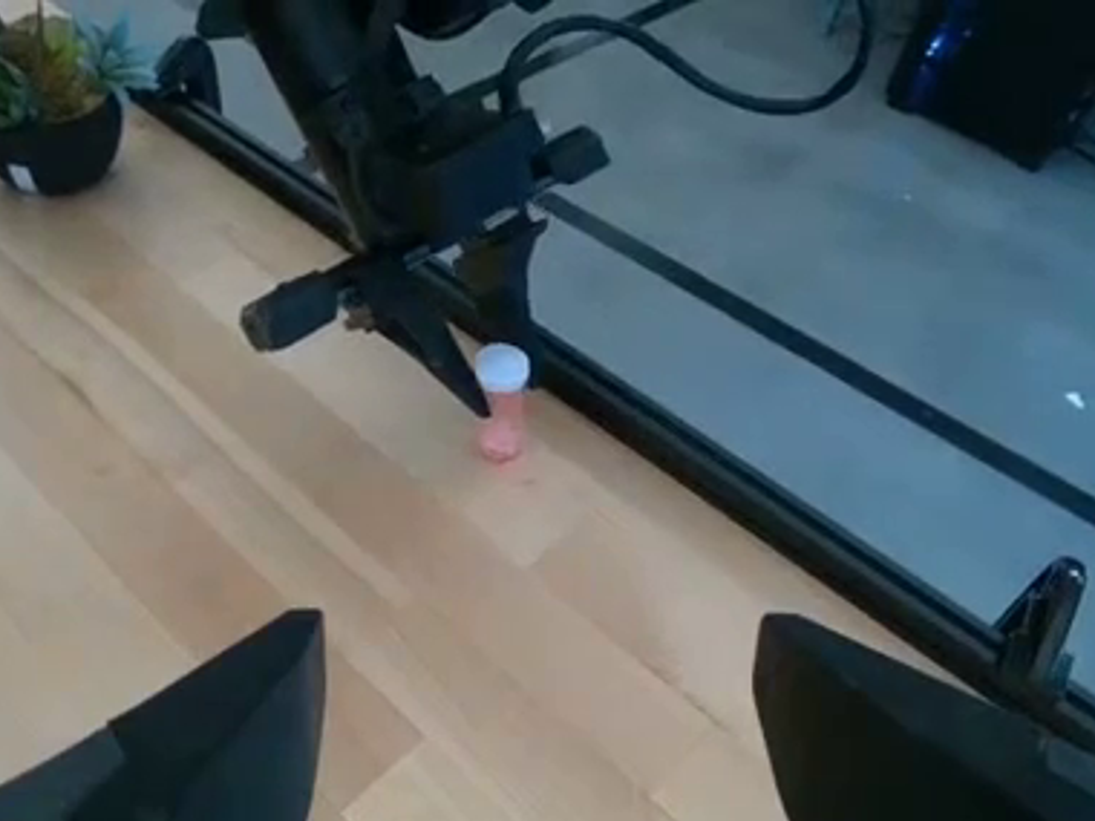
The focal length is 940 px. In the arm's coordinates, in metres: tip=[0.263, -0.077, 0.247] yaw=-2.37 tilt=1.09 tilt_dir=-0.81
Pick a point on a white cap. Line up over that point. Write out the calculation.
White cap: pixel (499, 358)
Spot straight below the gripper: below the image
Gap right in the image ≈ 0.013 m
Gap up in the image ≈ 0.294 m
Image right, in the arm's axes = (cos(yaw), sin(yaw)) = (cos(-2.37), sin(-2.37)) = (-0.717, -0.697)
Image up, in the arm's axes = (-sin(yaw), cos(yaw)) = (0.697, -0.717)
Move = gap right * image right + gap up * image up = 0.013 * (-0.717, -0.697) + 0.294 * (0.697, -0.717) = (0.196, -0.220) m
Target = tip + move = (0.263, -0.077) + (0.196, -0.220) = (0.459, -0.297) m
Distance to move = sqrt(0.196^2 + (-0.220)^2) = 0.295 m
Lined up to begin with (within 0.02 m)? 0.295 >= 0.02, so no
